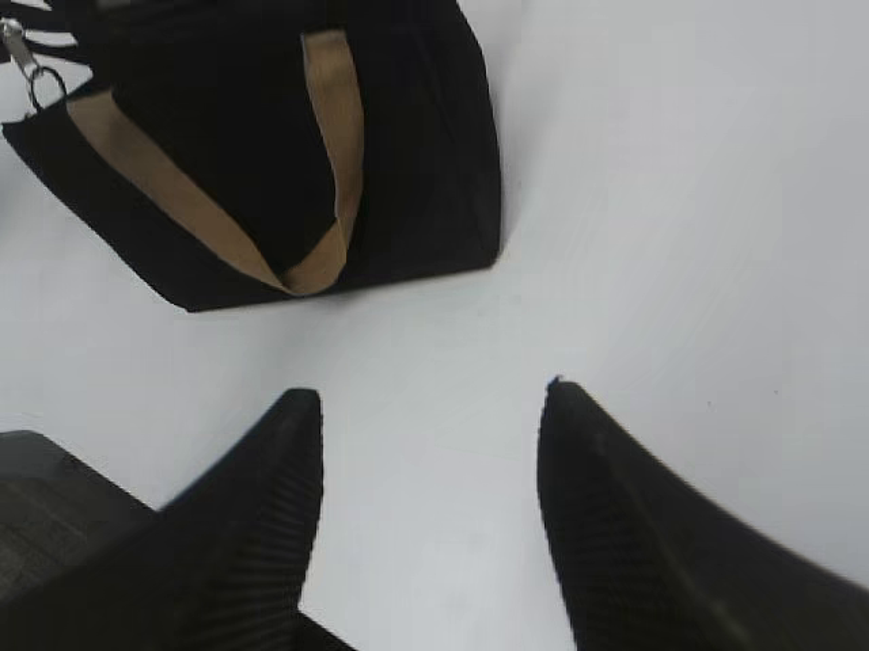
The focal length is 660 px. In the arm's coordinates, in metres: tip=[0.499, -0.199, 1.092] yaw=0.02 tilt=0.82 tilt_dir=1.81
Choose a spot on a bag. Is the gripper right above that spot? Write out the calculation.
Bag: pixel (273, 122)
Going straight down, the gripper lands at: (543, 523)
Gap right in the image: about -0.120 m
Gap up in the image: about 0.202 m
Image right, in the arm's axes = (cos(yaw), sin(yaw)) = (cos(0.02), sin(0.02)) = (1.000, 0.020)
Image up, in the arm's axes = (-sin(yaw), cos(yaw)) = (-0.020, 1.000)
Move = gap right * image right + gap up * image up = -0.120 * (1.000, 0.020) + 0.202 * (-0.020, 1.000) = (-0.124, 0.200) m
Target = tip + move = (0.499, -0.199) + (-0.124, 0.200) = (0.375, 0.001) m
Distance to move = sqrt((-0.124)^2 + 0.200^2) = 0.235 m
Lined up (within 0.02 m)? 0.235 >= 0.02, so no
